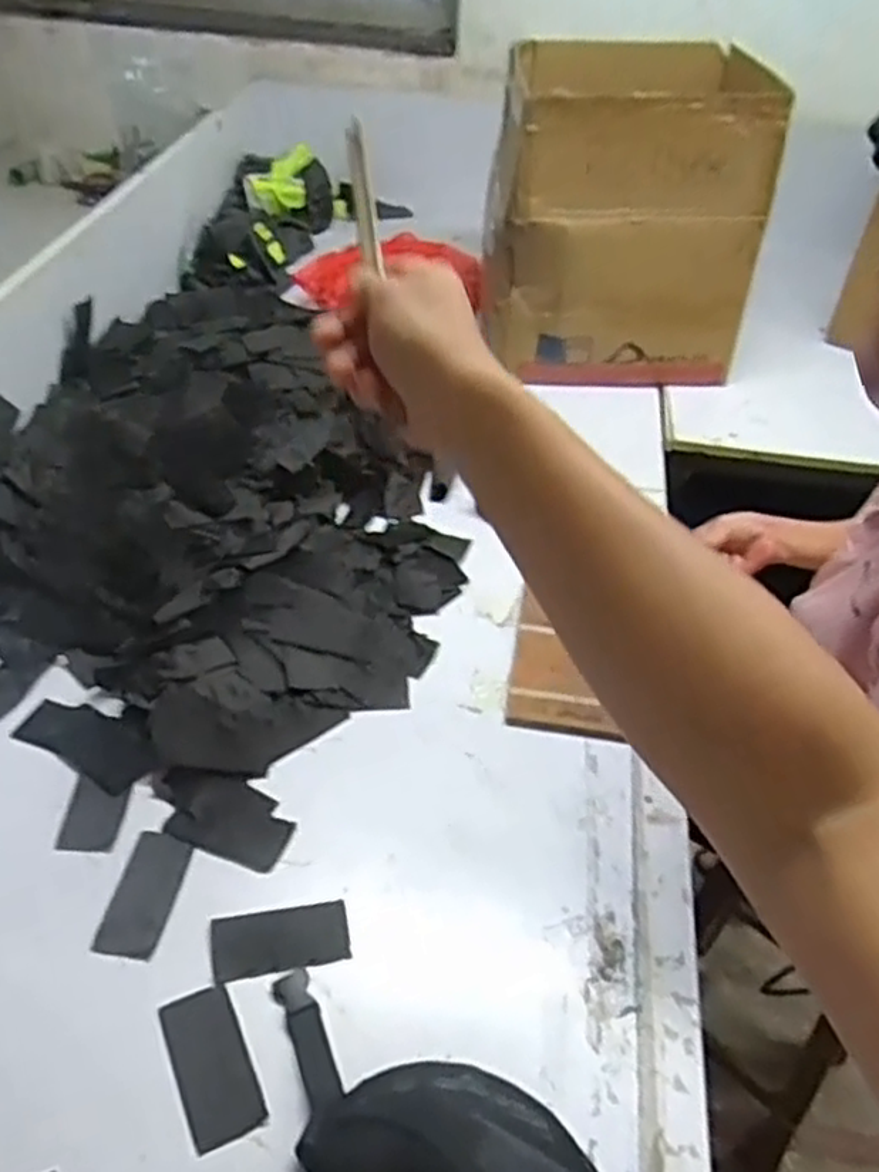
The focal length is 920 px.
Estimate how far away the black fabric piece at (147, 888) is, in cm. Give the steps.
Edge pixels: (171, 836), (117, 957)
Actual size ≈ 11.9 cm
Size in the image = √((171 − 117)² + (957 − 836)²) = 133 px
Distance from the camera = focal length × actual size ÷ size in the image = 920 × 11.9 ÷ 133 = 82.3 cm
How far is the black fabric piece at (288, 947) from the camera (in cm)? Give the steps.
Edge pixels: (211, 953), (348, 930)
Actual size ≈ 12.2 cm
Size in the image = √((348 − 211)² + (953 − 930)²) = 139 px
Distance from the camera = focal length × actual size ÷ size in the image = 920 × 12.2 ÷ 139 = 80.7 cm
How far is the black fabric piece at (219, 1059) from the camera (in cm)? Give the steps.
Edge pixels: (188, 995), (236, 1140)
Actual size ≈ 12.0 cm
Size in the image = √((236 − 188)² + (1140 − 995)²) = 153 px
Distance from the camera = focal length × actual size ÷ size in the image = 920 × 12.0 ÷ 153 = 72.2 cm
